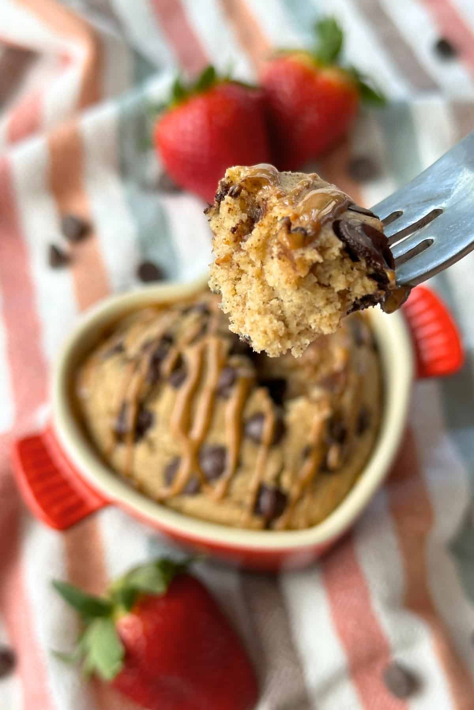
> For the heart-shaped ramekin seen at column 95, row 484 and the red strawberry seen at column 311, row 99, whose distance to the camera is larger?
the red strawberry
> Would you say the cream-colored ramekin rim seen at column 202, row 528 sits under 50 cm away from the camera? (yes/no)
yes
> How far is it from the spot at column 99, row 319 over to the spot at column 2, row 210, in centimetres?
8.1 cm
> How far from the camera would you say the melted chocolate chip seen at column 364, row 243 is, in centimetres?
21.9 cm
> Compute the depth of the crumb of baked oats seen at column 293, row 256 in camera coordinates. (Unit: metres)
0.222 m
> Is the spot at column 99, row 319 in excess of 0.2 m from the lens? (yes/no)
yes
